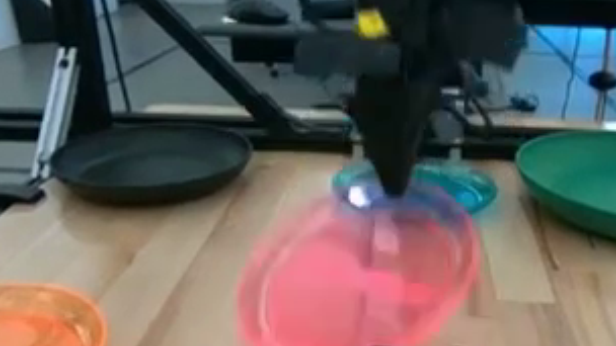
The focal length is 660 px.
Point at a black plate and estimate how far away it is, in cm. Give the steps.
Pixel: (146, 164)
Endpoints: (51, 164), (246, 164)
Span in pixels = 246 - 51 = 195 px
Physical span ≈ 19.5 cm
Distance from the camera = focal length * physical span / span in pixels = 660 * 19.5 / 195 = 66.0 cm
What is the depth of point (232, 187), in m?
0.66
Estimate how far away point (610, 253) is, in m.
0.54
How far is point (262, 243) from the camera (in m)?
0.54
